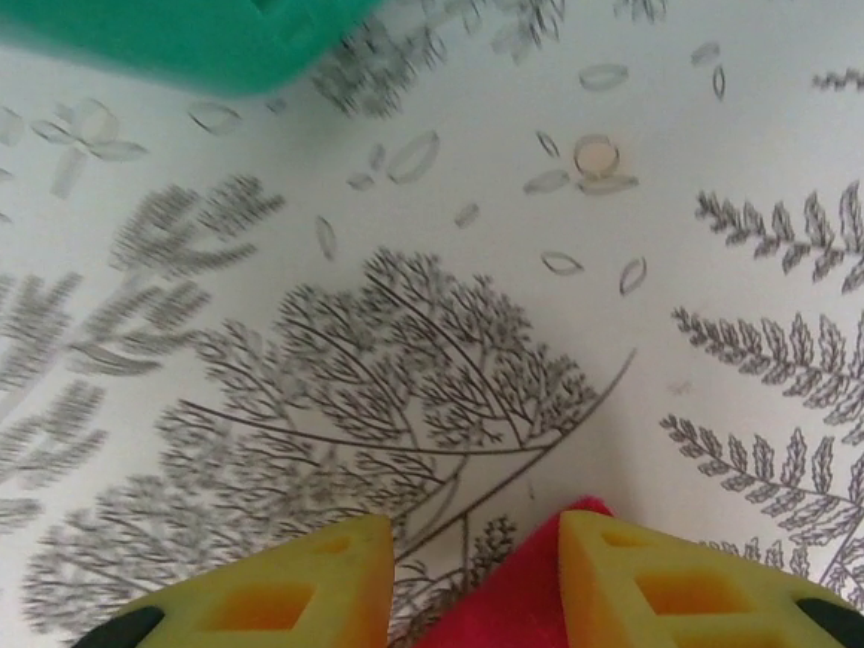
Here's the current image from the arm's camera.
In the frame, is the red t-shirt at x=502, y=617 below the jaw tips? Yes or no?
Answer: yes
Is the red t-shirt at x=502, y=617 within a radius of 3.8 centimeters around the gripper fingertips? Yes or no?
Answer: yes
